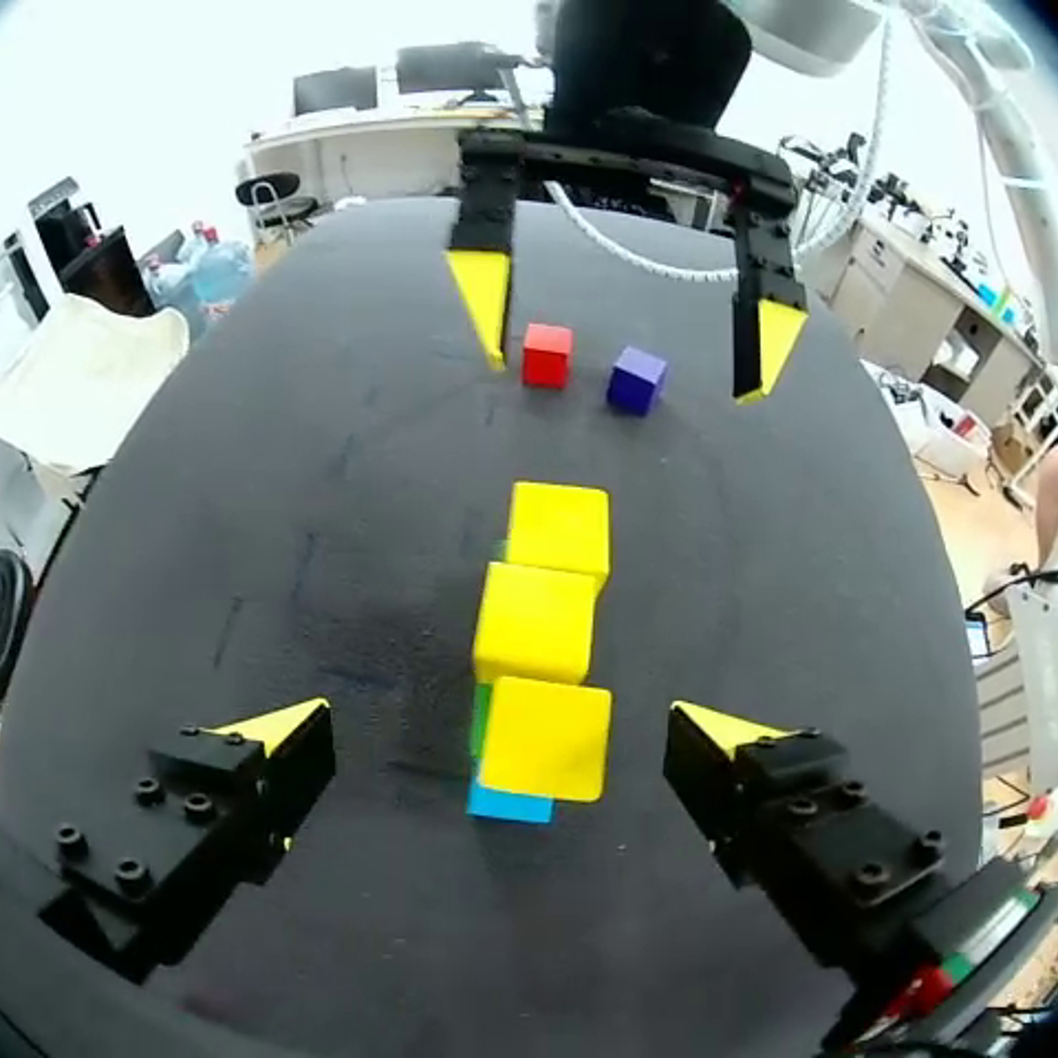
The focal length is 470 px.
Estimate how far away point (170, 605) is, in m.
0.218
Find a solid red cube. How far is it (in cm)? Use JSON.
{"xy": [547, 342], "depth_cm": 28.9}
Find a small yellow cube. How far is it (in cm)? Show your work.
Location: (556, 519)
Edges: (510, 530), (606, 539)
Size in pixels = sqrt((606 - 510)^2 + (539 - 530)^2) = 96 px
Actual size ≈ 3.1 cm
Distance from the camera = focal length * actual size / size in pixels = 470 * 3.1 / 96 = 15.2 cm
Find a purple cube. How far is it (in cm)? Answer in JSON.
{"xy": [640, 373], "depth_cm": 27.5}
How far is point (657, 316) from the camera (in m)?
0.370
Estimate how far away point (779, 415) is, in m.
0.310
